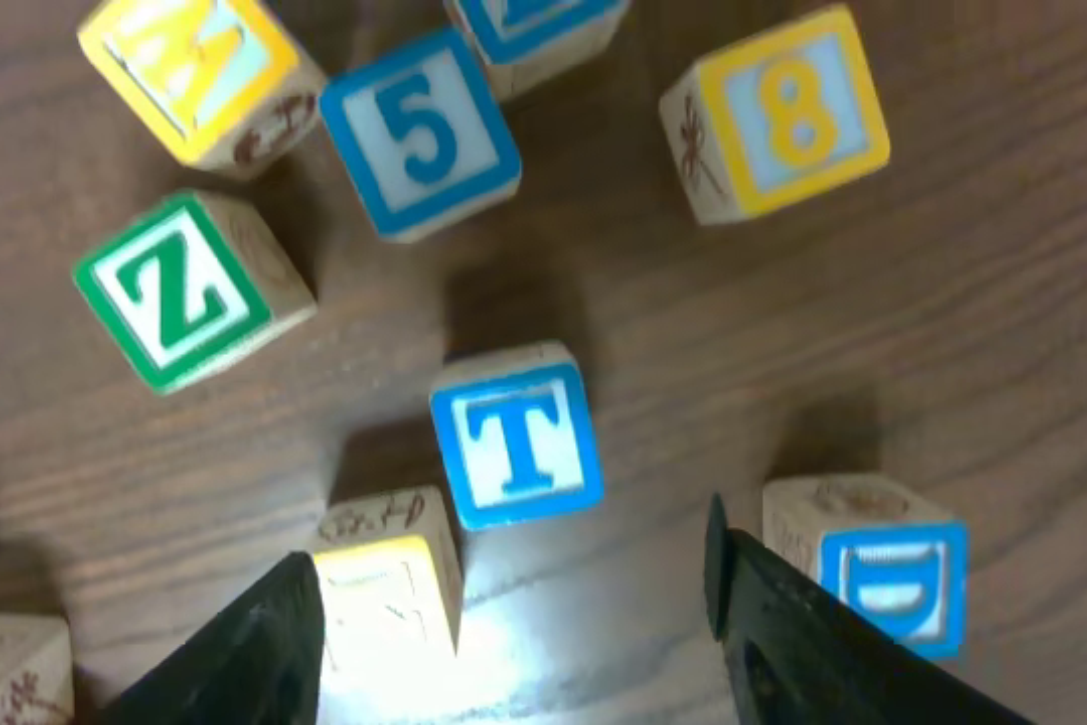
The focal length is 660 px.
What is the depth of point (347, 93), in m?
0.12
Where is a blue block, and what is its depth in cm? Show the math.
Location: (514, 419)
Edges: (445, 463), (593, 430)
Size in pixels = √((593 - 445)² + (463 - 430)²) = 152 px
Actual size ≈ 3.0 cm
Distance from the camera = focal length · actual size / size in pixels = 660 · 3.0 / 152 = 13.0 cm
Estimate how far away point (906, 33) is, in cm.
14.6
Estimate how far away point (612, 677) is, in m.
0.17
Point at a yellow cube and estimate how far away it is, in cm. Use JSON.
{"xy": [206, 67], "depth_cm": 11.7}
